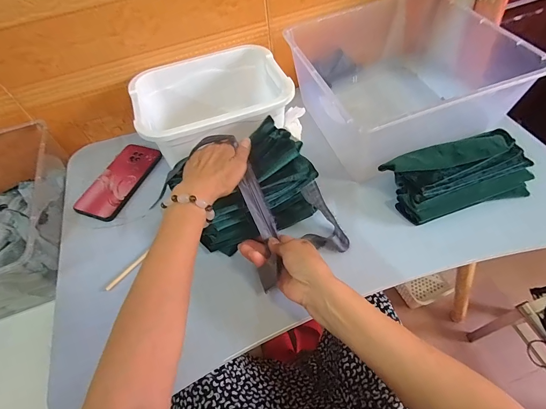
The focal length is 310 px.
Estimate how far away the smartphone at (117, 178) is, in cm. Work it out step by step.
Edges: (150, 147), (89, 216)
Real size across the view ≈ 16.3 cm
Size in pixels = √((150 − 89)² + (216 − 147)²) = 92 px
Depth = focal length × real size / size in pixels = 310 × 16.3 / 92 = 54.9 cm
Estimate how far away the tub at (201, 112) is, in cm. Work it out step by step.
Edges: (134, 128), (284, 72)
Real size across the view ≈ 28.5 cm
Size in pixels = √((284 − 134)² + (128 − 72)²) = 160 px
Depth = focal length × real size / size in pixels = 310 × 28.5 / 160 = 55.2 cm
